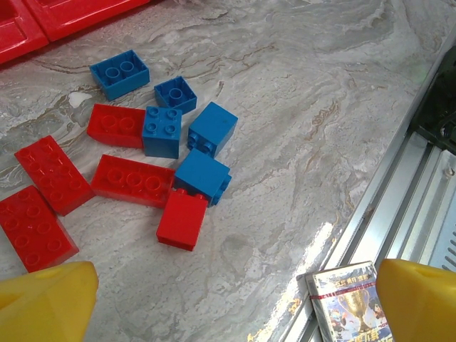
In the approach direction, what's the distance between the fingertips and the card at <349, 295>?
0.098 meters or so.
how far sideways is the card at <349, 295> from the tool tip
Probably 0.097 meters to the right.
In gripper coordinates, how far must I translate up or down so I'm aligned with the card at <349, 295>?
The gripper should go 0.123 meters down.
